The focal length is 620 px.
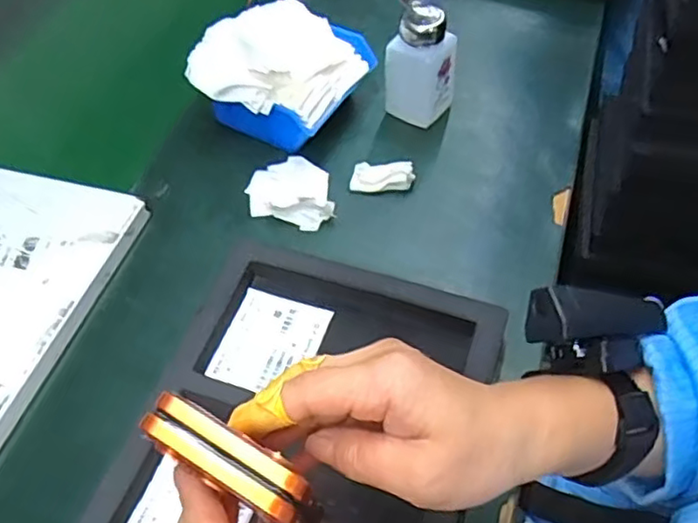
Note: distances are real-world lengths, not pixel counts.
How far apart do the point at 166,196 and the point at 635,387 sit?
42.5 cm

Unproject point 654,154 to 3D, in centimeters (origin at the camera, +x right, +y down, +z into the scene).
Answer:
(25.5, -9.0, 52.9)

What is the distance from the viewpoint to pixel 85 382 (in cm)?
46.8

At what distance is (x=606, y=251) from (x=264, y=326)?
0.384m

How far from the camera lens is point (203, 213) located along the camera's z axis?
1.858ft

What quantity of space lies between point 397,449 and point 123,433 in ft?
0.804

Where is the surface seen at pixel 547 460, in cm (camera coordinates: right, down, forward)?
(9.4, 9.5, 30.0)

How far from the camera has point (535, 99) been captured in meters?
0.647

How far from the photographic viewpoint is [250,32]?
57.8cm

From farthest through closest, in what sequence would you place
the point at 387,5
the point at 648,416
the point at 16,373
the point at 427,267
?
1. the point at 387,5
2. the point at 427,267
3. the point at 16,373
4. the point at 648,416

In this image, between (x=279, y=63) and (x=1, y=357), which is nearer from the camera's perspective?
(x=1, y=357)

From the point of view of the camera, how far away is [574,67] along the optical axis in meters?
0.704

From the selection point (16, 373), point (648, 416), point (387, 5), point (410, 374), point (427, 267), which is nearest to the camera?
point (410, 374)

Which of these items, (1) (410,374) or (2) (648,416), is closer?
(1) (410,374)

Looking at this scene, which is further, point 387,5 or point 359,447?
point 387,5

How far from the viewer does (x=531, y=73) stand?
2.253 feet

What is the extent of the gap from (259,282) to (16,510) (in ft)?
0.757

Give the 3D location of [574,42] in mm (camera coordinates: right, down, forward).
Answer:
(259, -252, 727)

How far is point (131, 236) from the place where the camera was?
0.541 meters

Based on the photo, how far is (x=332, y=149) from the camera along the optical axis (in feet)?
2.010

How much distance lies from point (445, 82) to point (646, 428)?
0.381 m

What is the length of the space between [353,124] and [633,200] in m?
0.277

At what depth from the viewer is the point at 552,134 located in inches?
24.13
